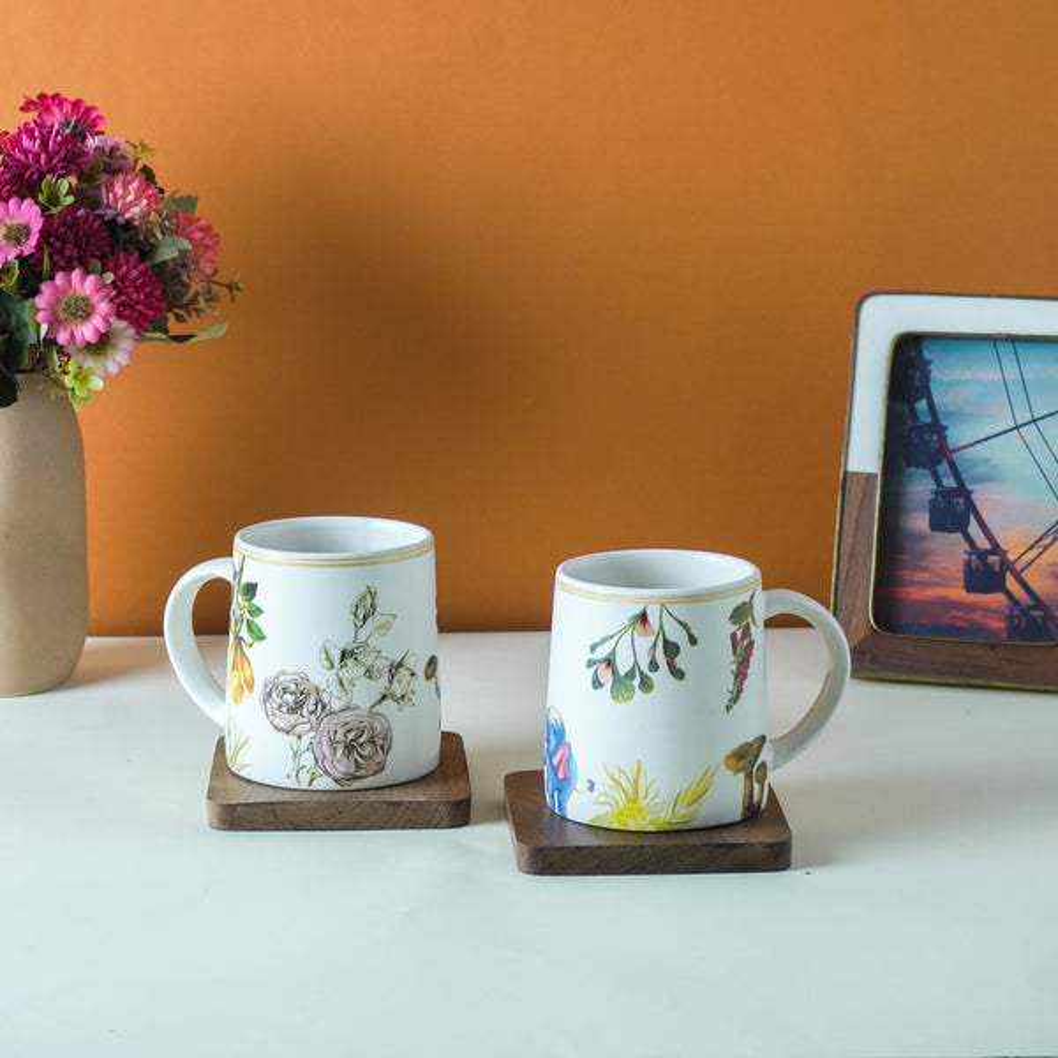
**Question:** I'm trying to figure out if pixel <829, 189> or the mug rim at <670, 588> is closer to the camera. Which?
**Answer:** I'd say the mug rim at <670, 588>.

**Question:** Say how far the mug rim at <670, 588> is from the white ceramic mug at <670, 692>. Report lengths in centimetres.
**Answer:** I'd say 6.6 centimeters.

**Question:** How much distance lies between the square wooden coaster at <639, 849> and pixel <1021, 164>, point to point? Report lengths in centimetres.
**Answer:** About 46.3 centimeters, straight-line.

